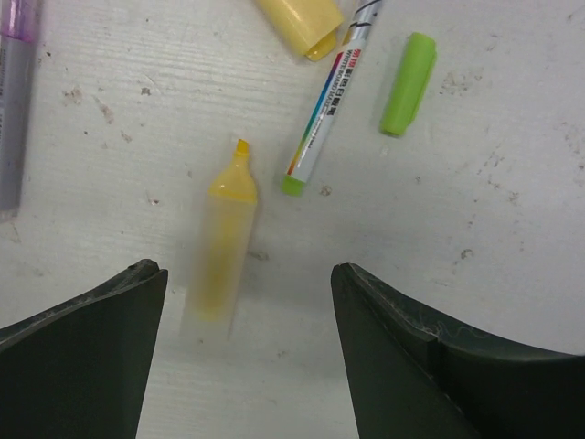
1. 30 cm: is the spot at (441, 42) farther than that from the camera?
no
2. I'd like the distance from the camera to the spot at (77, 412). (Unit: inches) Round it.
3 in
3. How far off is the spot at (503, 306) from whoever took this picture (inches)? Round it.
8 in
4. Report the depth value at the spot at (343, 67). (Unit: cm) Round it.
17 cm
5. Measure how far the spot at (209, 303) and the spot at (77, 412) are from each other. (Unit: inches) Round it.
5 in
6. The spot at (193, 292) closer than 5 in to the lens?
no
